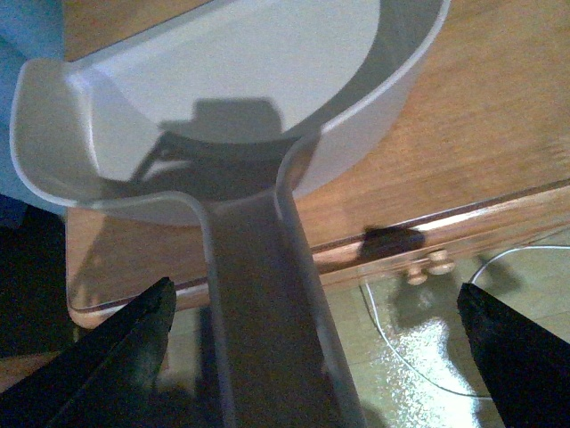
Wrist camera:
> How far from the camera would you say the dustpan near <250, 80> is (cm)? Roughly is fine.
Approximately 20 centimetres.
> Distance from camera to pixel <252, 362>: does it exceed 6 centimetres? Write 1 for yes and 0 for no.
1
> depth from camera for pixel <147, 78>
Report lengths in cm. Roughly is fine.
Somewhere near 22 centimetres.
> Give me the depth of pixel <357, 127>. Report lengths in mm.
Somewhere near 124 millimetres.
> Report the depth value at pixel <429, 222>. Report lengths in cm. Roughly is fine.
Looks like 17 centimetres.
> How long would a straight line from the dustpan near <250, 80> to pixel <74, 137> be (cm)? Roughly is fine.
About 11 centimetres.
